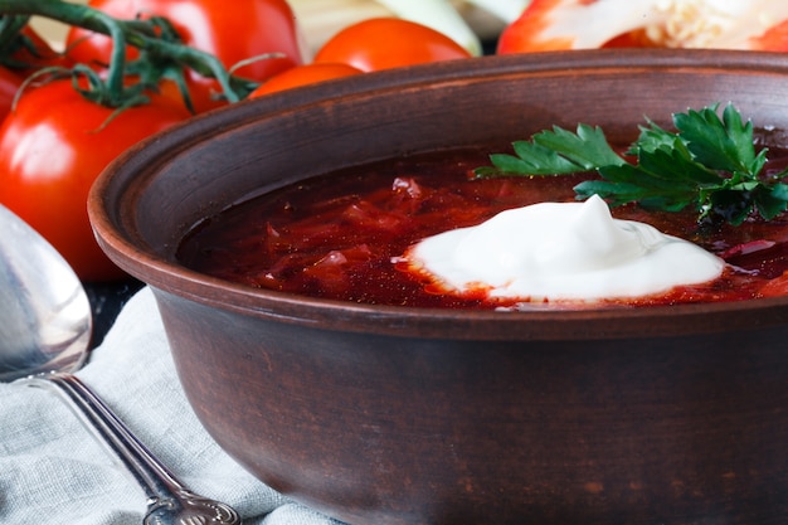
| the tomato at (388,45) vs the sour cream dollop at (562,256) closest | the sour cream dollop |
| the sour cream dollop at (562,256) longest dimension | 76 mm |
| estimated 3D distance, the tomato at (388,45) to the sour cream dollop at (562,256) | 263 mm |
